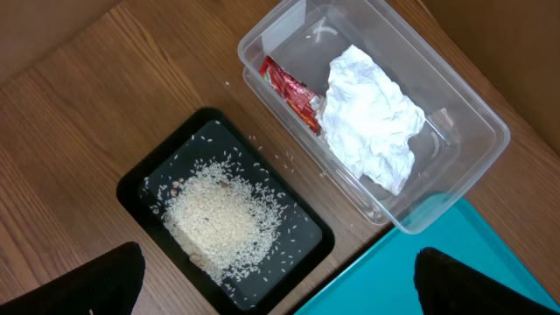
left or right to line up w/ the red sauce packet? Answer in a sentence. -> For the red sauce packet, it's right.
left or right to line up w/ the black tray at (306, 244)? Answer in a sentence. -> For the black tray, it's right.
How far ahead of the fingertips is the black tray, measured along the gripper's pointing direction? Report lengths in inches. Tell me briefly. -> 10.0 inches.
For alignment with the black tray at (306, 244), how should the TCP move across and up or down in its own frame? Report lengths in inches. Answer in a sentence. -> Move the gripper 1.5 inches to the right and 9.1 inches down.
